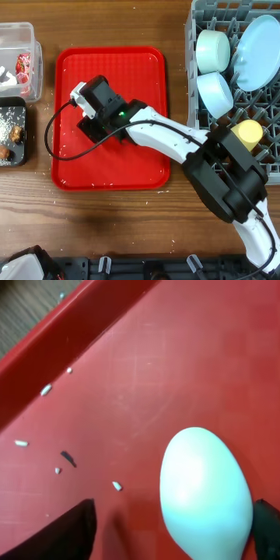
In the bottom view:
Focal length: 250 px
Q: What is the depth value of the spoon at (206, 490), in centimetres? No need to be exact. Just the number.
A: 9
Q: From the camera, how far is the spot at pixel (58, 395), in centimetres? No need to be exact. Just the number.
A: 12
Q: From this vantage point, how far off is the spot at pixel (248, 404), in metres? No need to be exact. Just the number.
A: 0.10
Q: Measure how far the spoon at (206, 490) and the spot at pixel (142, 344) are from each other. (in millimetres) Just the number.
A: 70
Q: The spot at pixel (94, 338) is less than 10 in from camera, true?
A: Yes
